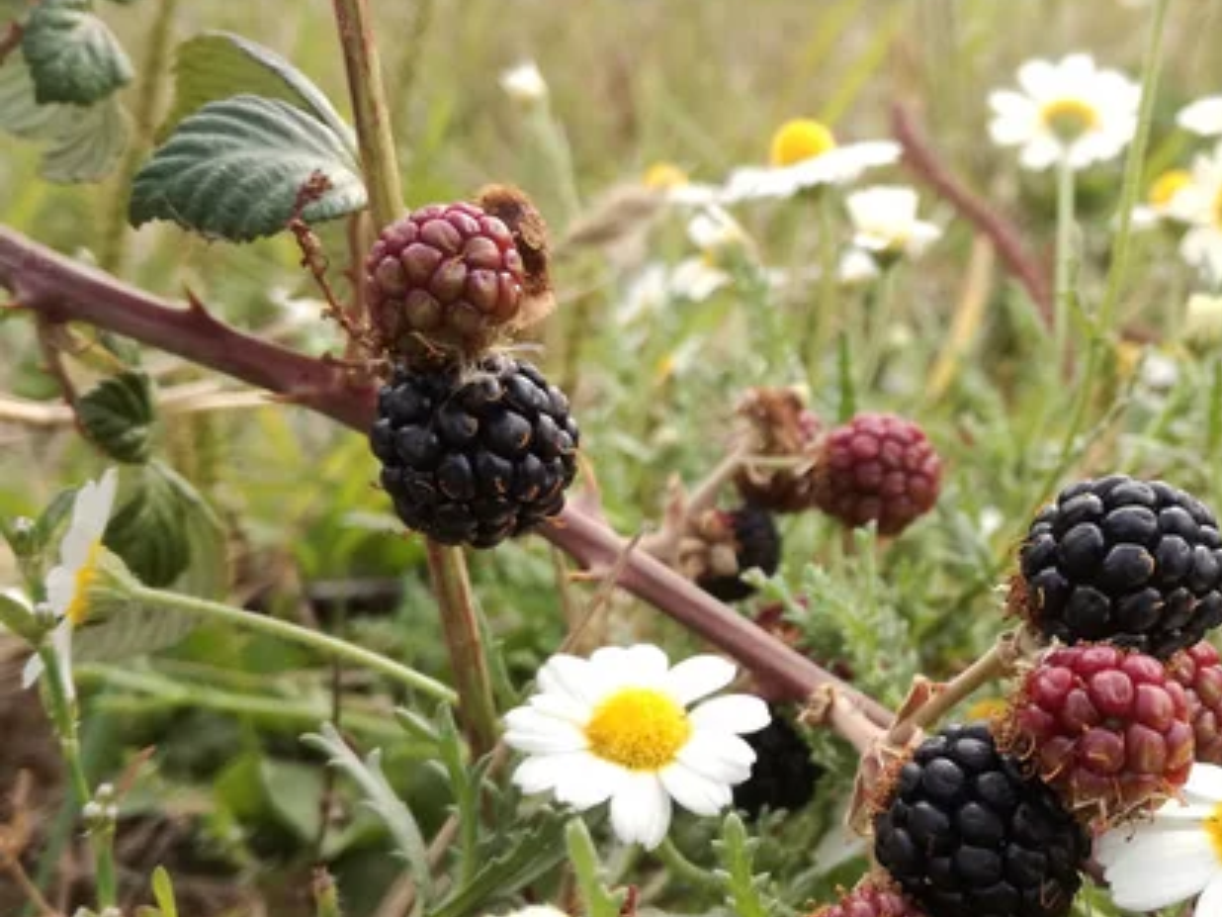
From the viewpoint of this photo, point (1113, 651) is 16.1 cm away.
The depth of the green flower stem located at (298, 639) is 18.1 cm.
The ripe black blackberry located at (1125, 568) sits 16.2 cm from the camera.
